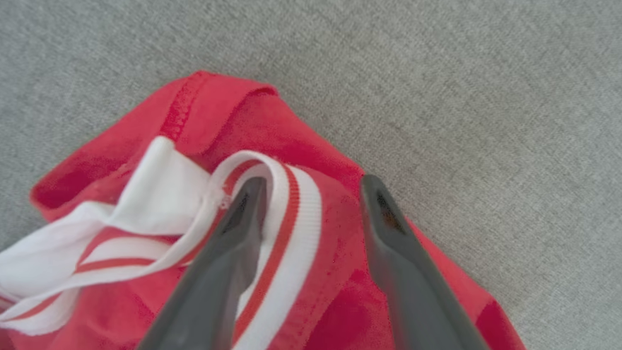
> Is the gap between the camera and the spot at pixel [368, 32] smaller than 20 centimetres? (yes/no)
Yes
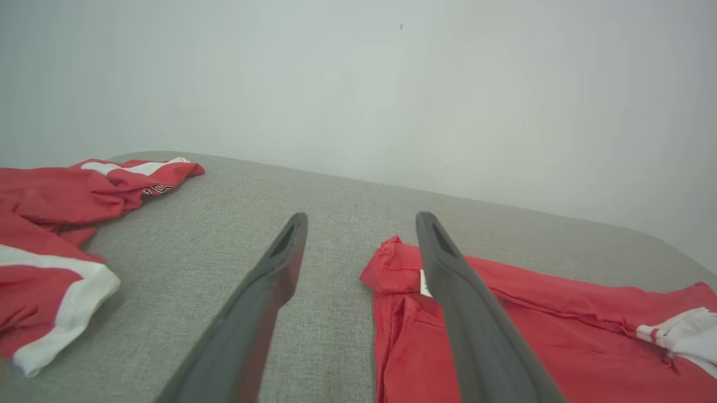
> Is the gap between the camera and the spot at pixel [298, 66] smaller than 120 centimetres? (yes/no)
Yes
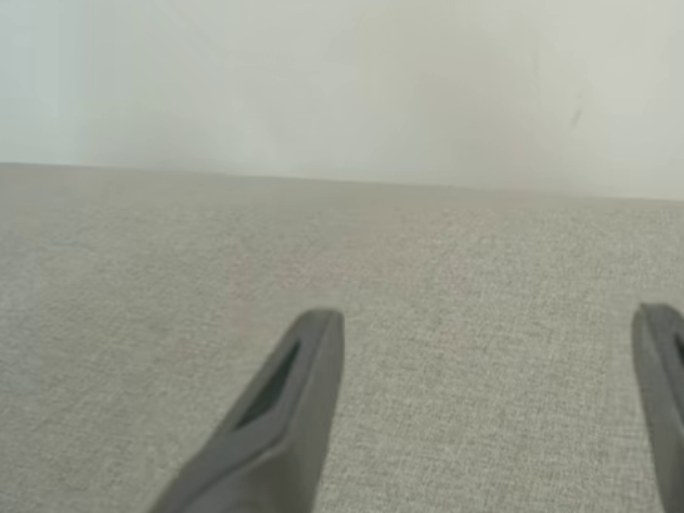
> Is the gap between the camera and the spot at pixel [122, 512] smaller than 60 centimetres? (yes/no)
Yes
